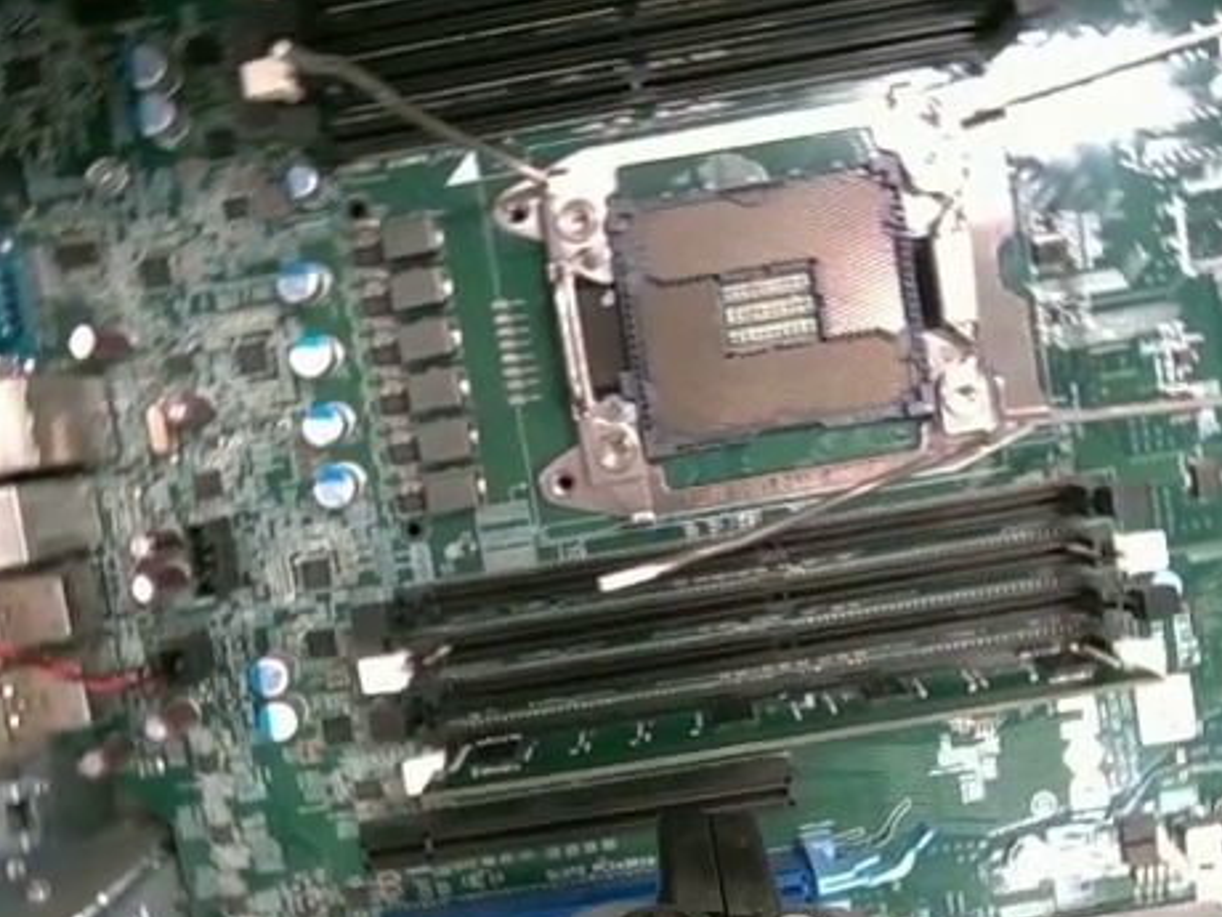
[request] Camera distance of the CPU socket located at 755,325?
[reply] 21.2 cm.
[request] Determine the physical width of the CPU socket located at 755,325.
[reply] 5.9 cm.
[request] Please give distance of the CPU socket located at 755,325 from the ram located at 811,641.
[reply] 6.5 cm.
